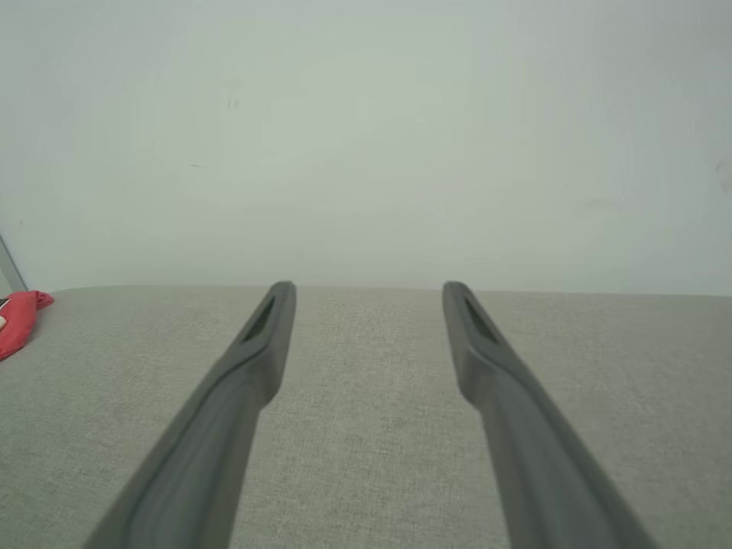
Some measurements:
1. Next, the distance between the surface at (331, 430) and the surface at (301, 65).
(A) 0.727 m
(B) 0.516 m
B
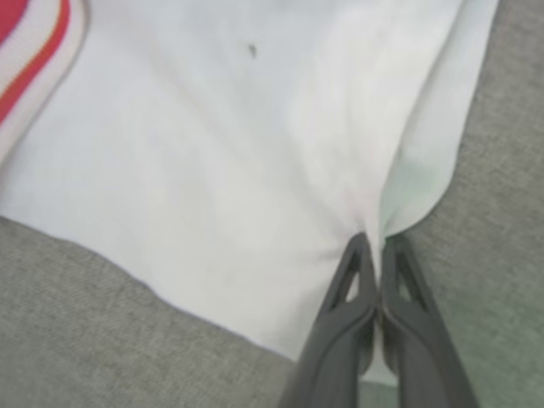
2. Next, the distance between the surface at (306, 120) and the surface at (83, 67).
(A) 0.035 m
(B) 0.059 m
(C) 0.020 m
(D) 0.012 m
B
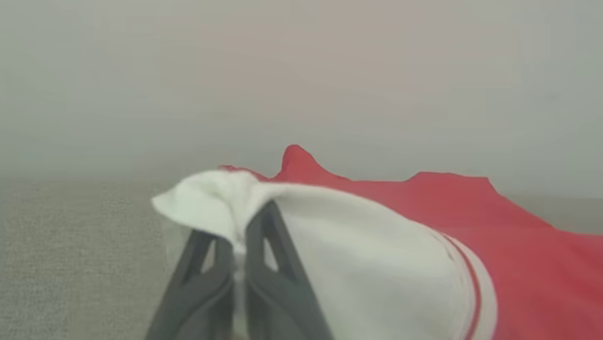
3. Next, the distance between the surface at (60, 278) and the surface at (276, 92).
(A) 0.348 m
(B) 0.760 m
A
